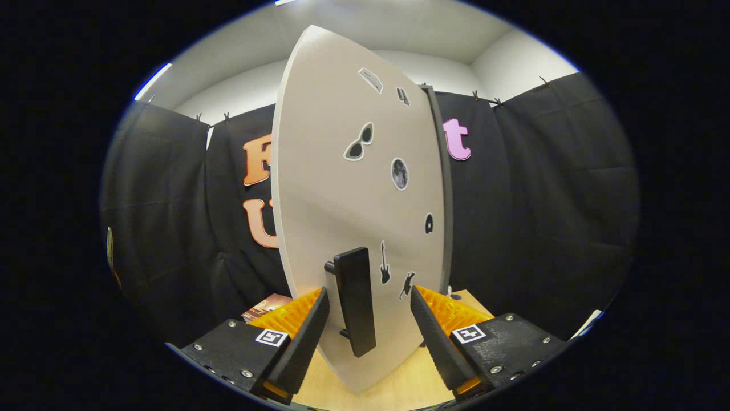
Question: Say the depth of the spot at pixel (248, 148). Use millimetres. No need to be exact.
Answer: Around 808 millimetres

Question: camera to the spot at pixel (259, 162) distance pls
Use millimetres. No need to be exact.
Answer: Around 813 millimetres

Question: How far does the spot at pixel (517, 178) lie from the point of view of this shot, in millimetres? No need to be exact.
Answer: Around 853 millimetres

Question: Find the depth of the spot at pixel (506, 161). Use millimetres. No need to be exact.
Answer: Around 885 millimetres

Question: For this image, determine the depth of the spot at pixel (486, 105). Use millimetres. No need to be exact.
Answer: Around 857 millimetres

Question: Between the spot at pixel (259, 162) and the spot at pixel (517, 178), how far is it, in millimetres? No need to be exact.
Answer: Around 1470 millimetres

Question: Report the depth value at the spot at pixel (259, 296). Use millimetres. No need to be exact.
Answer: Around 854 millimetres

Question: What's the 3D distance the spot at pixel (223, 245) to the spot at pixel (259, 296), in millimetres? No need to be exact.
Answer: Around 394 millimetres

